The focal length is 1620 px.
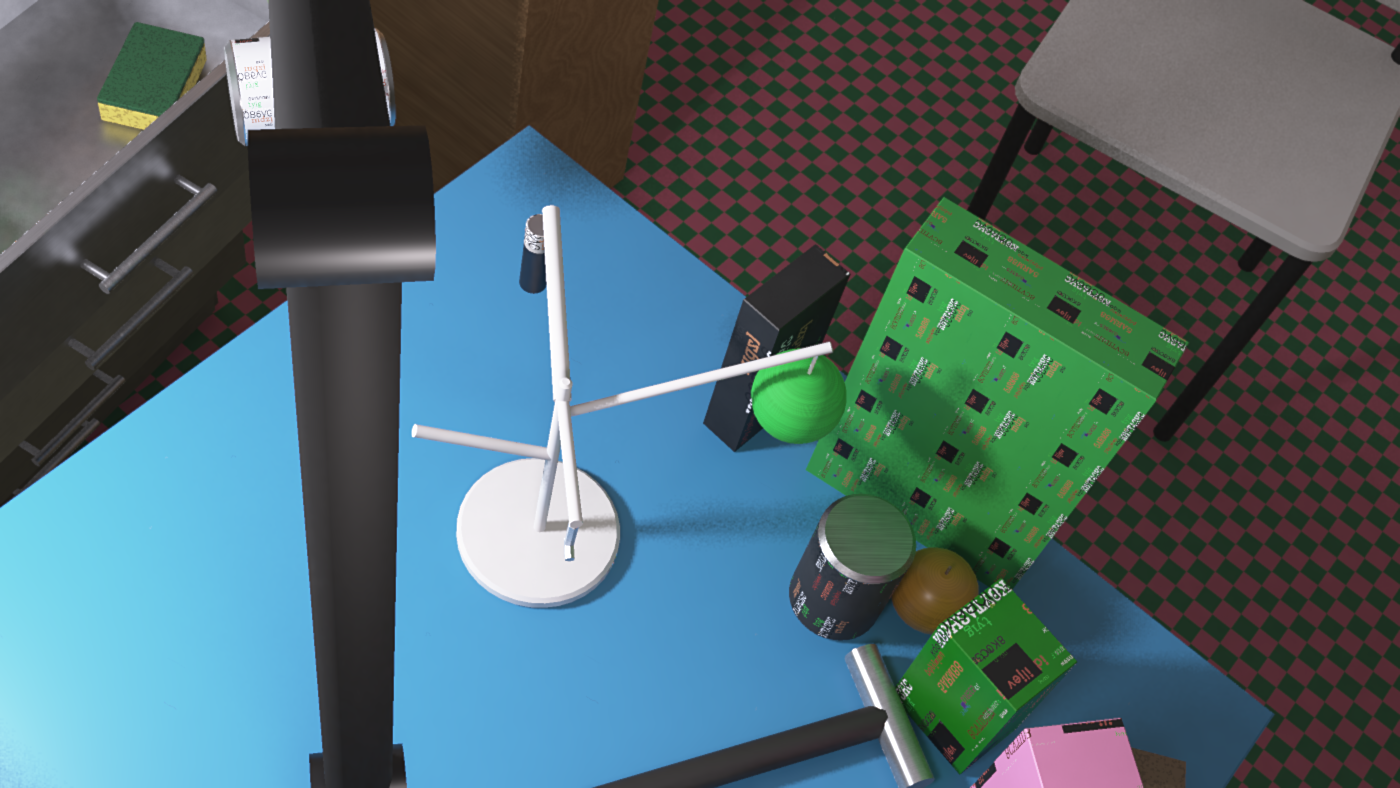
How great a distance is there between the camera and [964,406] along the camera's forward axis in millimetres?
1163

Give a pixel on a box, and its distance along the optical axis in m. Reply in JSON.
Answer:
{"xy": [771, 331], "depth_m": 1.191}

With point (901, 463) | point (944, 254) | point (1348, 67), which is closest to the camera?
point (944, 254)

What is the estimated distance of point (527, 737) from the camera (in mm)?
1173

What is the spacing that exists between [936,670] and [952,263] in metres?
0.30

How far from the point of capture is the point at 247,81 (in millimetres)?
1111

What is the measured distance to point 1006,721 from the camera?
3.680ft

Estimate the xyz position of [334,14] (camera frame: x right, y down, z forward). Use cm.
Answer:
(-14.2, -14.7, 62.8)

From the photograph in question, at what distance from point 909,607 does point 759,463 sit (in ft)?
0.59

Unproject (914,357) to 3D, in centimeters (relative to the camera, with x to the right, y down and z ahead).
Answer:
(15.3, -2.6, 115.6)

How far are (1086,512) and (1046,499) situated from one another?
1090mm

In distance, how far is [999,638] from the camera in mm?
1133

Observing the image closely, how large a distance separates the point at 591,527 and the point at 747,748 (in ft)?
0.70

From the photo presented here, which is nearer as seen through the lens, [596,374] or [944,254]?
[944,254]

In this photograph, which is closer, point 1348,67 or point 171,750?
point 171,750

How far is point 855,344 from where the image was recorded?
2.32 metres

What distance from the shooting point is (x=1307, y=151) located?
6.645 ft

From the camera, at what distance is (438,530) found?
4.099 feet
